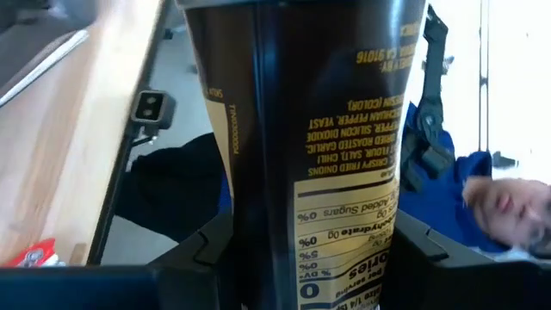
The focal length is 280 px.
* **depth to the spot at pixel (133, 15):** 37 centimeters.
* **depth reading for the spot at pixel (99, 174):** 35 centimeters.
* **estimated depth of the spot at pixel (461, 99):** 301 centimeters.
* **the spot at pixel (61, 100) minus the spot at pixel (257, 279) depth:** 23 centimeters.
* **measured depth of the spot at pixel (45, 170):** 28 centimeters.
* **Euclidean distance the spot at pixel (61, 100) to the spot at pixel (45, 170):** 8 centimeters.
* **the spot at pixel (499, 100) distance from viewpoint:** 290 centimeters.
